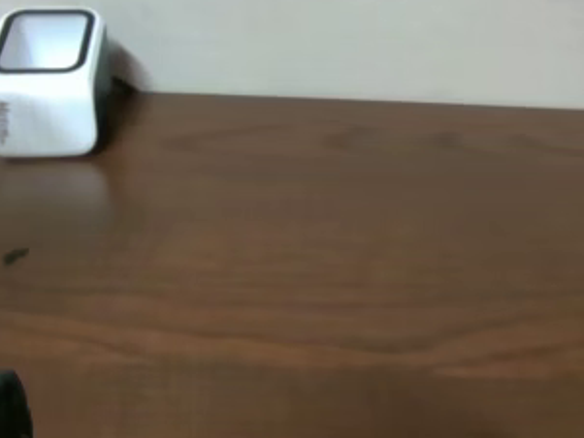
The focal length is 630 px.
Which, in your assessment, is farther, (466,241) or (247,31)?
(247,31)

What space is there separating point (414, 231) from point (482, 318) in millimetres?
88

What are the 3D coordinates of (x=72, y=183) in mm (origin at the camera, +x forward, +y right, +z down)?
(475, -161, -27)

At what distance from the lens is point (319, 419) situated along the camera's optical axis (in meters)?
0.30

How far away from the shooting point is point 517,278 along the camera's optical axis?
0.38m

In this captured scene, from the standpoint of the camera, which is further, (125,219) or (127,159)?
(127,159)

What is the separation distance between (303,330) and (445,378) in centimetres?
7.9

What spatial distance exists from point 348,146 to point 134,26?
232 millimetres

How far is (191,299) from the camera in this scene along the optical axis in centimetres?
36.7

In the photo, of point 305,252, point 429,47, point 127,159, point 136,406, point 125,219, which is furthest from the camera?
point 429,47

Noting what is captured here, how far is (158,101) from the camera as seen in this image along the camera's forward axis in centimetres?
59.7

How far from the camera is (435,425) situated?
0.29m

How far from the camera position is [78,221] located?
0.43 meters

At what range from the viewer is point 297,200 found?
1.491 feet

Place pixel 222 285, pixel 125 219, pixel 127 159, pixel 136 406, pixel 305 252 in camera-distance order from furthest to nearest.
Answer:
1. pixel 127 159
2. pixel 125 219
3. pixel 305 252
4. pixel 222 285
5. pixel 136 406

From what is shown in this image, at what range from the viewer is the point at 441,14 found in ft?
1.81

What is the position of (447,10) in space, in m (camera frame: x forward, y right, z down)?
(0.550, 0.140, -0.187)

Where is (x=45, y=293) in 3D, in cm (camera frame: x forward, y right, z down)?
(37.3, -14.1, 4.3)

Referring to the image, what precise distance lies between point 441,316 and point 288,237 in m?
0.12

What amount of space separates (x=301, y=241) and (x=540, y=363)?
164 millimetres

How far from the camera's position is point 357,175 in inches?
19.05

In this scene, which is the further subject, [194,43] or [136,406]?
[194,43]

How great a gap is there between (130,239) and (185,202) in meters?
0.05
